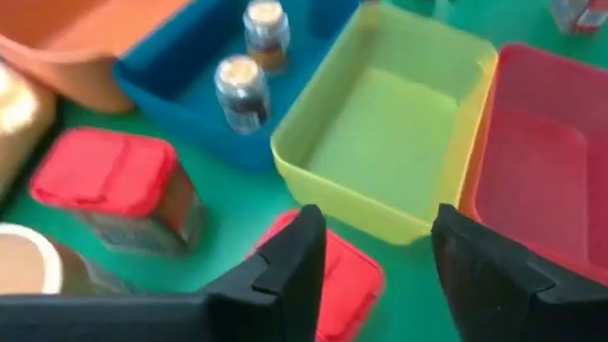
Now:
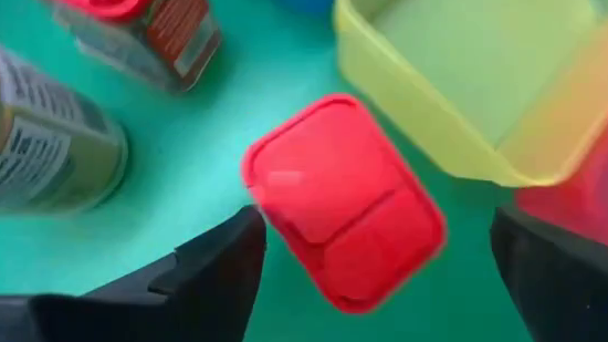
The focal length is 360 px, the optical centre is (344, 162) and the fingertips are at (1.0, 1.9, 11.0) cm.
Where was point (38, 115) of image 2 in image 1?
[105, 287]
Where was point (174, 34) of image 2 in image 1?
[177, 214]
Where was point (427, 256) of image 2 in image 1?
[378, 293]
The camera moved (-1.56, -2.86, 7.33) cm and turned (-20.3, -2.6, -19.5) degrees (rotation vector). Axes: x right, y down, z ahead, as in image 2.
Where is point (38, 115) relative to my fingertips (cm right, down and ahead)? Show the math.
Same point in image 1: (105, 287)
Lens distortion: small
Without the rotation = (105, 287) rotated by (20.3, 2.6, 19.5) degrees = (126, 77)
Disparity in x = 126 - 38 = 88 px
Pixels from centre = 126 - 344 = -218 px
Depth = (focal length * move right - pixels from centre * move ahead) / disparity = (360 * (-1.56) - (-218) * 7.33) / 88 = (-561.6 - (-1597.94)) / 88 = 1036.34 / 88 = 11.8 cm
Right of the camera ≈ -10.2 cm
Down from the camera ≈ -1.5 cm
From the fingertips = (right, down, depth) - fingertips = (-10.2, -1.5, 11.8) - (1.0, 1.9, 11.0) = (-11.2, -3.4, 0.8) cm
Would the fingertips close on that exact spot? no
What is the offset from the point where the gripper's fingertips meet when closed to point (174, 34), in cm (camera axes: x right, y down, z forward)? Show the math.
Same point in image 1: (177, 214)
Lens distortion: small
Without the rotation = (177, 214) rotated by (20.3, 2.6, 19.5) degrees = (204, 30)
Disparity in x = 204 - 174 = 30 px
Pixels from centre = 204 - 344 = -140 px
Depth = (focal length * move right - pixels from centre * move ahead) / disparity = (360 * (-1.56) - (-140) * 7.33) / 30 = (-561.6 - (-1026.2)) / 30 = 464.6 / 30 = 15.5 cm
Right of the camera = (x - centre x) * depth / focal length = (174 - 344) * 15.5 / 360 = -7.3 cm
Down from the camera = (y - centre y) * depth / focal length = (34 - 162) * 15.5 / 360 = -5.5 cm
From the fingertips = (right, down, depth) - fingertips = (-7.3, -5.5, 15.5) - (1.0, 1.9, 11.0) = (-8.3, -7.4, 4.5) cm
Would the fingertips close on that exact spot? no
